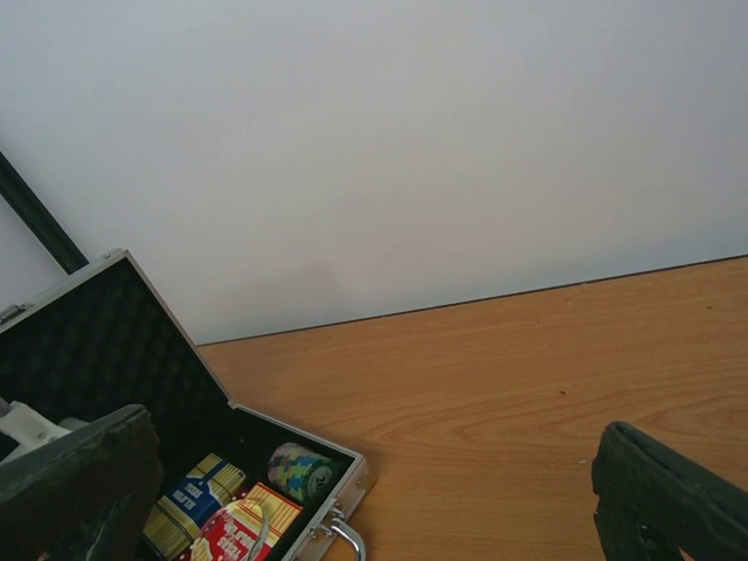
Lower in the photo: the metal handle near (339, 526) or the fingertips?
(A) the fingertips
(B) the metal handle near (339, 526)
(B) the metal handle near (339, 526)

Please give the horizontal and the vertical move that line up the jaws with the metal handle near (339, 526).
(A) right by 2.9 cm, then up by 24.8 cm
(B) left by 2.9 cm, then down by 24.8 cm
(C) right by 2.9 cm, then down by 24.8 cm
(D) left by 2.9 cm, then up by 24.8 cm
(B) left by 2.9 cm, then down by 24.8 cm

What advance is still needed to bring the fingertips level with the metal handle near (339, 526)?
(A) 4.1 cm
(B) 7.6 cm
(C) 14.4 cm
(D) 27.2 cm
(C) 14.4 cm

